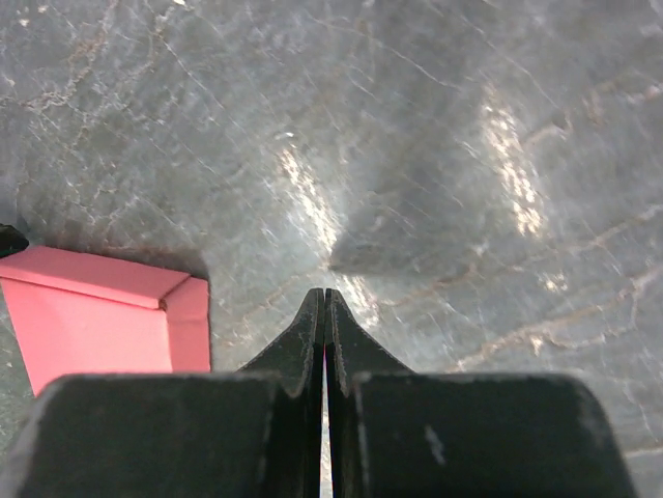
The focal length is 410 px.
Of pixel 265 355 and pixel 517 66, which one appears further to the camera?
pixel 517 66

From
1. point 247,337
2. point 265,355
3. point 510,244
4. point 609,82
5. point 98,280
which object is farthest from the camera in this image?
point 247,337

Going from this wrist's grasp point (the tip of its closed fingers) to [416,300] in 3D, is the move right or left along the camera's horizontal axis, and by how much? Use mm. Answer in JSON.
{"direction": "right", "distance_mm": 37}

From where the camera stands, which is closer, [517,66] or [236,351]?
[517,66]

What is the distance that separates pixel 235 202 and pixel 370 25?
80 millimetres

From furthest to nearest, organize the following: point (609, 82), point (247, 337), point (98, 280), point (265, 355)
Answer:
point (247, 337) → point (98, 280) → point (609, 82) → point (265, 355)

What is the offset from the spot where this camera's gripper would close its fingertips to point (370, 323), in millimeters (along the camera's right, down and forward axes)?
(19, 12, 20)

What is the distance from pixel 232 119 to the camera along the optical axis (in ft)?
0.48

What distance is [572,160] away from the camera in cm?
12.8

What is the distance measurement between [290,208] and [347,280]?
0.121 ft

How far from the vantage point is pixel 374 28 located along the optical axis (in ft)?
0.41

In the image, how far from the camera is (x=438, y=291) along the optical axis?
15.7 centimetres

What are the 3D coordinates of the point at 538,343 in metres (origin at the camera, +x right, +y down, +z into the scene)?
(0.081, 0.037, 0.156)

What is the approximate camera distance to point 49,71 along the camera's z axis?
156mm

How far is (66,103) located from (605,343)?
0.752ft

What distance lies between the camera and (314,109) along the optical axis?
140 millimetres

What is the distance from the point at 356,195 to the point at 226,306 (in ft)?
0.26

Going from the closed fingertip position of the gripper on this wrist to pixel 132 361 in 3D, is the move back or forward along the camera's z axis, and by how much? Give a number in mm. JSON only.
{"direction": "forward", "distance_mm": 23}

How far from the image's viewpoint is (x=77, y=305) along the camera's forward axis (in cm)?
16.6

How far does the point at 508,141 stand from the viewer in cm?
13.0

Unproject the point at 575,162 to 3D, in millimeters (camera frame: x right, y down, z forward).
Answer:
(79, -28, 128)

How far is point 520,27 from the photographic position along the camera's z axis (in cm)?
11.8

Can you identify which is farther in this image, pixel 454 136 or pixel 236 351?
pixel 236 351

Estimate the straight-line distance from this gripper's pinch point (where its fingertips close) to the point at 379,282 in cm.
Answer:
2.5

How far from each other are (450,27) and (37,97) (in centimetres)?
16.0

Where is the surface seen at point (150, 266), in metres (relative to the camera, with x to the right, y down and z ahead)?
(-0.081, 0.007, 0.183)

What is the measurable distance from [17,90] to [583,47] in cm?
20.6
